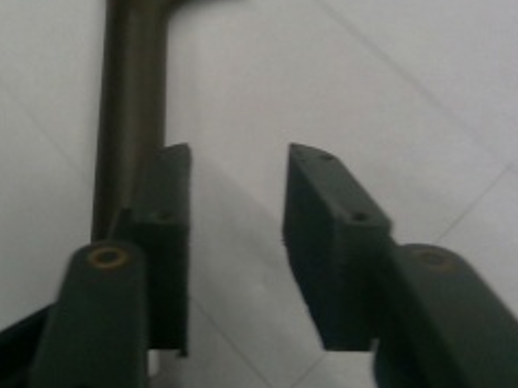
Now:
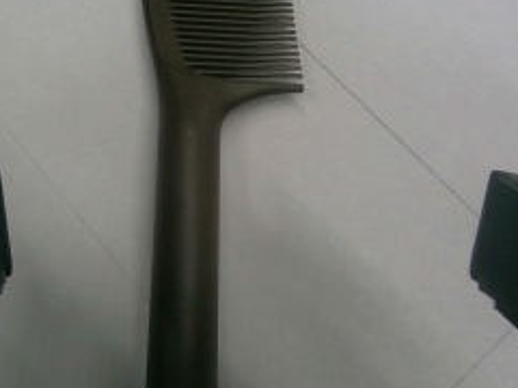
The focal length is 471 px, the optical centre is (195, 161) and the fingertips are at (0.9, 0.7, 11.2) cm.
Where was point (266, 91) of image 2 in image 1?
out of view
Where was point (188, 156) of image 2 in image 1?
[134, 42]
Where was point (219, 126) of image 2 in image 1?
[167, 16]
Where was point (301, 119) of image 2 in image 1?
[251, 14]
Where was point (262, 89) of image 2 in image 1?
out of view
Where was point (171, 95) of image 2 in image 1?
out of view
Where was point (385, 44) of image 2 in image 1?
out of view
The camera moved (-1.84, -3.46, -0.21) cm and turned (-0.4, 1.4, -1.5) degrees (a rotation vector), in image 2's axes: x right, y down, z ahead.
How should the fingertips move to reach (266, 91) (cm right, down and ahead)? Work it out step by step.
In image 1: out of view, so can't triangulate
Estimated depth ≈ 14.8 cm
Right of the camera = (x - centre x) · depth / focal length = (266 - 195) · 14.8 / 471 = 2.2 cm
Down from the camera = (y - centre y) · depth / focal length = (91 - 161) · 14.8 / 471 = -2.2 cm
From the fingertips = (right, down, depth) - fingertips = (2.2, -2.2, 14.8) - (0.9, 0.7, 11.2) = (1.3, -2.9, 3.6) cm
Between the fingers? no
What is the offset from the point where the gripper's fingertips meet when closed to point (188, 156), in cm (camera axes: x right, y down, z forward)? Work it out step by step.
In image 1: (134, 42)
Lens distortion: small
Corrected for the turn = (134, 42) rotated by (0.4, -1.4, 1.5) degrees = (125, 36)
Disparity in y = 36 - 156 = -120 px
Pixels from centre = 36 - 161 = -125 px
Depth = (focal length · move down - pixels from centre · move ahead) / disparity = (471 · (-3.46) - (-125) · (-0.21)) / (-120) = (-1629.66 - 26.25) / (-120) = -1655.91 / (-120) = 13.8 cm
Right of the camera = (x - centre x) · depth / focal length = (188 - 195) · 13.8 / 471 = -0.2 cm
Down from the camera = (y - centre y) · depth / focal length = (156 - 161) · 13.8 / 471 = -0.1 cm
From the fingertips = (right, down, depth) - fingertips = (-0.2, -0.1, 13.8) - (0.9, 0.7, 11.2) = (-1.1, -0.8, 2.6) cm
Between the fingers? no
